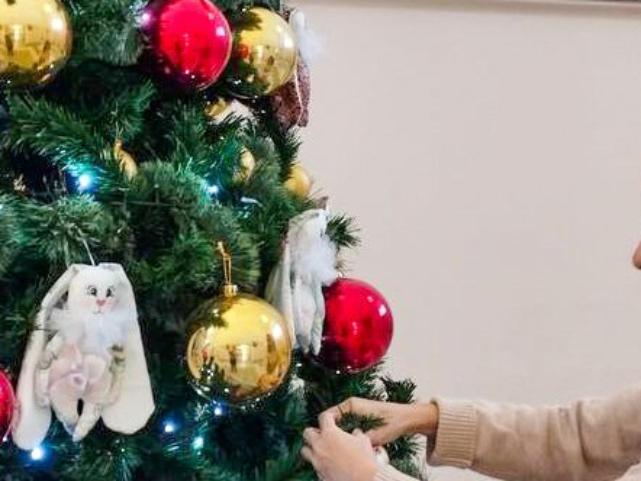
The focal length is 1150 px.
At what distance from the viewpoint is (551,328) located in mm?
2988

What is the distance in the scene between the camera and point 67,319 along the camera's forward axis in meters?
0.78

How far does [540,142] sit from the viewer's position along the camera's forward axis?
2958 millimetres

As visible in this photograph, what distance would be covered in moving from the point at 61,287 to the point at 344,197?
78.9 inches

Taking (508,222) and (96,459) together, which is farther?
(508,222)

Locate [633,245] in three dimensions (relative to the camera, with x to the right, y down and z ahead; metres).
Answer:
(0.83, 0.01, 3.08)

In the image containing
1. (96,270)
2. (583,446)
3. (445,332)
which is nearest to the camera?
(96,270)

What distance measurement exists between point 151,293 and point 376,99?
6.43 feet

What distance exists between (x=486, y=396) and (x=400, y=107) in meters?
0.75

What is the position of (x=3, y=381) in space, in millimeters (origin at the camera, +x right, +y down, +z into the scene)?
(-207, 92, 744)

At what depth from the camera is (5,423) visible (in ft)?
2.44

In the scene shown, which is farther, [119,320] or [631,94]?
[631,94]

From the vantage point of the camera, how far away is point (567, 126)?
2986 millimetres

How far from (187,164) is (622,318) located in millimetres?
2364

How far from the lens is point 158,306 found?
891mm

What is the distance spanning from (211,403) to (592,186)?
2250mm

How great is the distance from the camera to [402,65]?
281 cm

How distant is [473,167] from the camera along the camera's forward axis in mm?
2893

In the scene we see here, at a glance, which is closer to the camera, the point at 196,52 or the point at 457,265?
the point at 196,52

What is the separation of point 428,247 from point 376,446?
5.91ft

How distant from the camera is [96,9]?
2.81 feet

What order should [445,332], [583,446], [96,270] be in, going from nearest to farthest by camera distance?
[96,270] → [583,446] → [445,332]

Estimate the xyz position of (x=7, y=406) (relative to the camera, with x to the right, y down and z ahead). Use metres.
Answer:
(-0.20, 0.11, 0.75)
